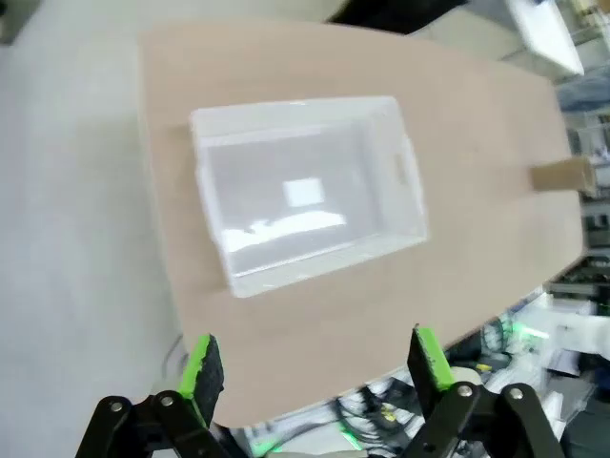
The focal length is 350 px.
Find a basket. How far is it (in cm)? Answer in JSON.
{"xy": [315, 252], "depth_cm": 48.2}
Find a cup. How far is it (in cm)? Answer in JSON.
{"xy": [562, 176], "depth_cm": 65.3}
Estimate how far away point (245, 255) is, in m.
0.444
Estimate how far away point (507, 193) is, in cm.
66.7
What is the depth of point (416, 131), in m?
0.567
